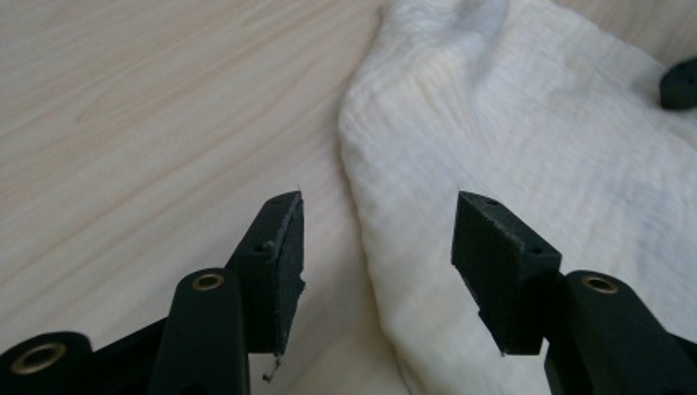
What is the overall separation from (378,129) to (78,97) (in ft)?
0.48

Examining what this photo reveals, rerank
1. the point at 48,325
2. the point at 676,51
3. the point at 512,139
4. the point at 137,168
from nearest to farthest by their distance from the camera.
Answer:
the point at 48,325
the point at 137,168
the point at 512,139
the point at 676,51

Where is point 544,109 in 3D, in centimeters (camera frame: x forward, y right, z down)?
(20.0, 11.1, -5.0)

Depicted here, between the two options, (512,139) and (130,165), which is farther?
(512,139)

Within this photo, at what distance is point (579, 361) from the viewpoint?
6.1 centimetres

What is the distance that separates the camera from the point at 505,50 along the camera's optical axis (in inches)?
8.62

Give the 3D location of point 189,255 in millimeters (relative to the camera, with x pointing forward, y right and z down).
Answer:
(142, -63, 23)

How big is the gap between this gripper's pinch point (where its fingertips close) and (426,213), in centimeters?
5.5

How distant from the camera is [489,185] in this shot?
173 mm

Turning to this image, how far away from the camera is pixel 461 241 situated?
0.10 metres

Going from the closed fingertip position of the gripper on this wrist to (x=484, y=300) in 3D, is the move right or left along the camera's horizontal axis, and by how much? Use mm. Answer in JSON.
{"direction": "right", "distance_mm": 23}

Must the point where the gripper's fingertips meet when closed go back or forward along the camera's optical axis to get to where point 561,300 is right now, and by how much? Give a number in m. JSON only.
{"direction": "back", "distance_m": 0.046}

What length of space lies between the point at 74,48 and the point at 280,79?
0.11m

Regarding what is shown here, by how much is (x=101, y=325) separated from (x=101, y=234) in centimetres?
3.6

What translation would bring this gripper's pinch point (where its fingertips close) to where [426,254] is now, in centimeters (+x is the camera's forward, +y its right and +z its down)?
(4.0, 2.4, 1.7)

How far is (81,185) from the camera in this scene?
0.15 m

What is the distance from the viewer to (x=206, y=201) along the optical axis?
0.15m

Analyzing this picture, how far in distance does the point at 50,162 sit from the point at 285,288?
14.2 cm

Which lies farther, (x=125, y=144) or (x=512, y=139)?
(x=512, y=139)

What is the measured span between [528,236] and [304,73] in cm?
15.1

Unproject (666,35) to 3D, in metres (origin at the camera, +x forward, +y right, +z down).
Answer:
(0.244, 0.218, -0.112)

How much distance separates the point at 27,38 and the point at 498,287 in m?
0.25

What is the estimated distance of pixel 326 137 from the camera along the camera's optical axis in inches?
6.89

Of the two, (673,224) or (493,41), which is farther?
(493,41)

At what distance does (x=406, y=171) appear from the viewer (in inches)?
6.73

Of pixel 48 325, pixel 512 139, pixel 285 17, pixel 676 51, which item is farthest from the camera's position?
pixel 676 51

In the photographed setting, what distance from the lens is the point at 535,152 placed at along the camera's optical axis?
185 millimetres
